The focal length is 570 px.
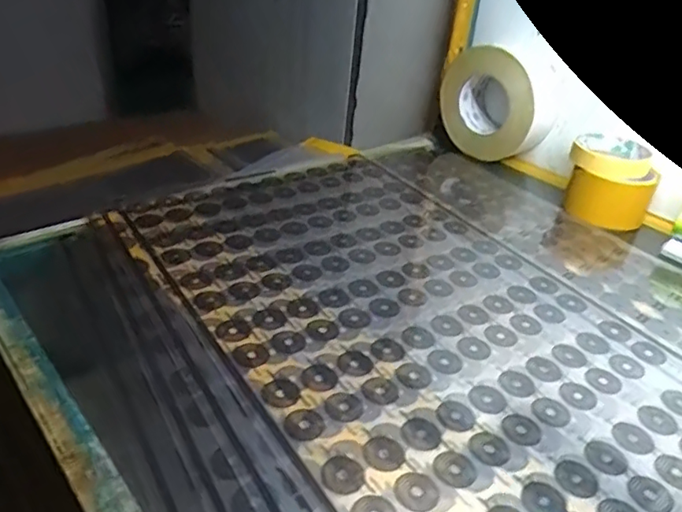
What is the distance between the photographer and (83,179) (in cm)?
114.8

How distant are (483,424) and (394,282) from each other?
0.160 meters

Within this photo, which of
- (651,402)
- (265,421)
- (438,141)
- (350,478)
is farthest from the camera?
(438,141)

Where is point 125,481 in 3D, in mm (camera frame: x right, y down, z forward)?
(-121, 127, 320)

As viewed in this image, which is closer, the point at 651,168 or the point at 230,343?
the point at 230,343

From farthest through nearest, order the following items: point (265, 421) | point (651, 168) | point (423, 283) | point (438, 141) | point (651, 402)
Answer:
point (438, 141) → point (651, 168) → point (423, 283) → point (651, 402) → point (265, 421)

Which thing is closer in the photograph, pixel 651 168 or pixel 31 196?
pixel 651 168

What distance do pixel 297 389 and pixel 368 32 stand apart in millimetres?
798

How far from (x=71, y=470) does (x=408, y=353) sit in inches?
9.05

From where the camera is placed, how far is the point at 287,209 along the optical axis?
59.2cm

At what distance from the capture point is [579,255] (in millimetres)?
560

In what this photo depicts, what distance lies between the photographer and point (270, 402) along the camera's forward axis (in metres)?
0.367

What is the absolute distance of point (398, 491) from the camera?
0.318 meters

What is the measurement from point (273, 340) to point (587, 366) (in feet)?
0.768

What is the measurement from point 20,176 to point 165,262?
2.412 feet

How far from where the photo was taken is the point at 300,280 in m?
0.485

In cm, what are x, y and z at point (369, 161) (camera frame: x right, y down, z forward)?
(3.6, -11.8, 71.2)

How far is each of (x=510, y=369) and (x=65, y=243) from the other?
0.409 meters

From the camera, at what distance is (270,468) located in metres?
0.326

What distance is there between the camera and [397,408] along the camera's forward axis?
0.373 meters

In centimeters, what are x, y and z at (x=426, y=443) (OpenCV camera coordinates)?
(5.2, 11.5, 35.0)

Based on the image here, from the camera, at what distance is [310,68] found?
1157 millimetres
